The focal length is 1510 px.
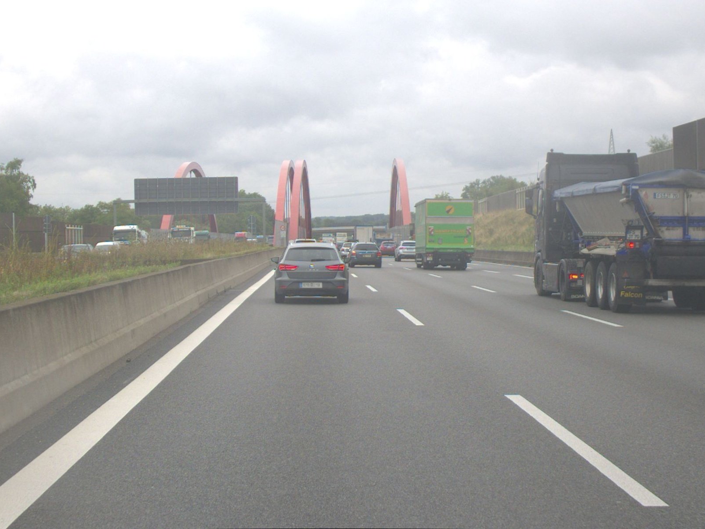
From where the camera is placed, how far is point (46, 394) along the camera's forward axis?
13.0 m

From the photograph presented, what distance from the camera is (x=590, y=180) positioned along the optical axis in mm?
39588

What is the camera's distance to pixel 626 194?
32386mm

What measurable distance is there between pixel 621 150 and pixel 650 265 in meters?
10.1

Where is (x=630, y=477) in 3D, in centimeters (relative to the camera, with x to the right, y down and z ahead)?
(179, 136, 976)

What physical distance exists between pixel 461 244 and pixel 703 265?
49.4m

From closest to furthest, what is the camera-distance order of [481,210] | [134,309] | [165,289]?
[134,309]
[165,289]
[481,210]

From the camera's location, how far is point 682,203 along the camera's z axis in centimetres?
2933

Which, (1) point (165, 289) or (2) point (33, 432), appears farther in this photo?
(1) point (165, 289)

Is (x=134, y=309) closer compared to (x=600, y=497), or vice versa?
(x=600, y=497)

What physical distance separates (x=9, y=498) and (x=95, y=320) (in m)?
7.87

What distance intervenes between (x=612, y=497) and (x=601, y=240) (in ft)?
95.2

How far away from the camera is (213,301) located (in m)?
32.8

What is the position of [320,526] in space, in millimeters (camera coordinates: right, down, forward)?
(-171, 1375, 7982)

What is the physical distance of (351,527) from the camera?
7917mm

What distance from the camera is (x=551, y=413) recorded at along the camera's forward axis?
1320cm

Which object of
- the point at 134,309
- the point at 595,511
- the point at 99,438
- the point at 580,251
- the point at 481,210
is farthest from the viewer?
the point at 481,210

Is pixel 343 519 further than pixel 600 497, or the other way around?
pixel 600 497

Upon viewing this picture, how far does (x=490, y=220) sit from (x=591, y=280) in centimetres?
4290

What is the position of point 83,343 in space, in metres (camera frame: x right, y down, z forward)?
(-2.79, 0.81, 15.60)

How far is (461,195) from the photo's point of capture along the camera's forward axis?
78.7 meters

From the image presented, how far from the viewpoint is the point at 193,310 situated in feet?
91.9

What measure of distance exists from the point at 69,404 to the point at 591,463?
5455 mm
